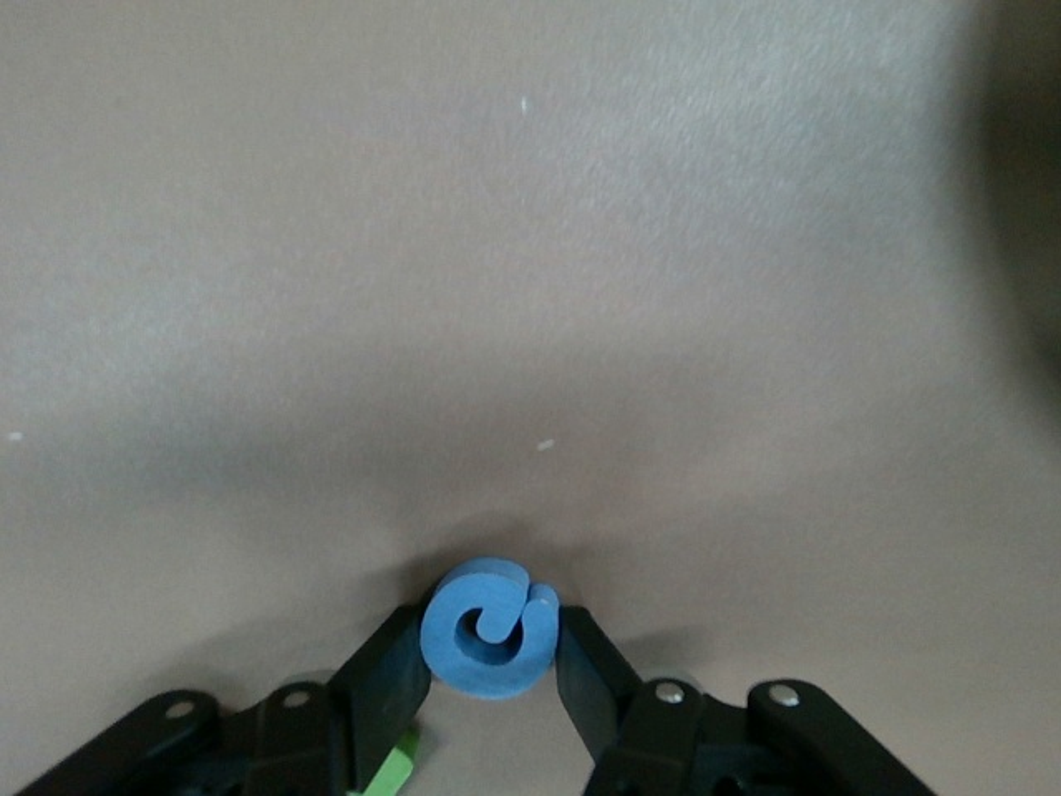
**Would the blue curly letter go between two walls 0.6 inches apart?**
No

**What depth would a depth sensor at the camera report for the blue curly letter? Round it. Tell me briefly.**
Approximately 6 inches.

